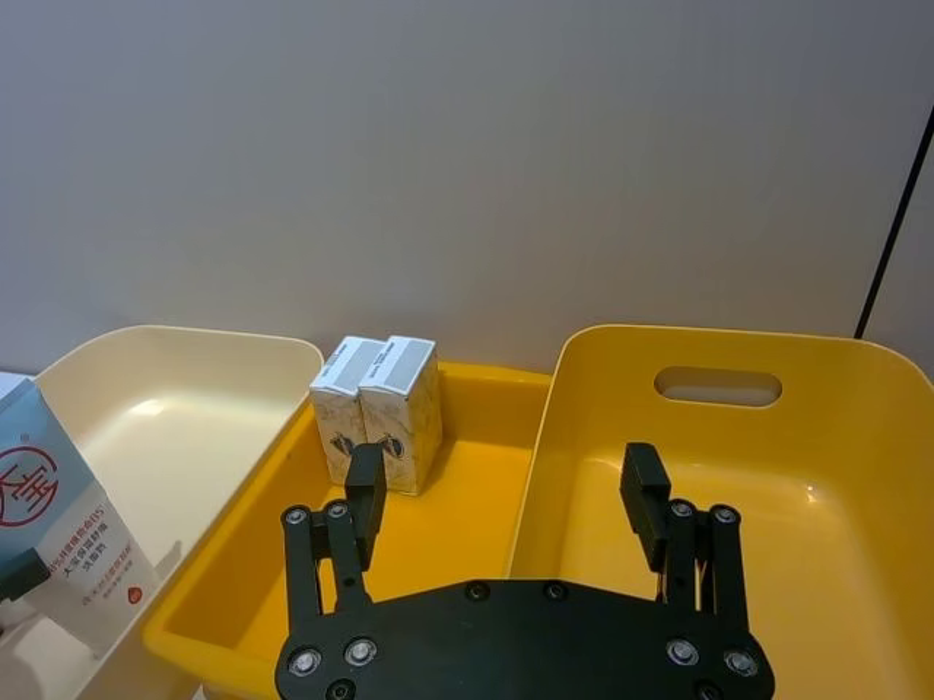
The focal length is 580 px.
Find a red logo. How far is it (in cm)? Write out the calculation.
Location: (26, 467)
Opposite edges: (29, 446), (29, 521)
Size in pixels = 521 − 446 = 75 px
Real size ≈ 3.6 cm
Depth = focal length × real size / size in pixels = 580 × 3.6 / 75 = 27.8 cm
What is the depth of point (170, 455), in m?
0.490
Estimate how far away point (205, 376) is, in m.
0.524
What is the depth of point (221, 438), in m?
0.501
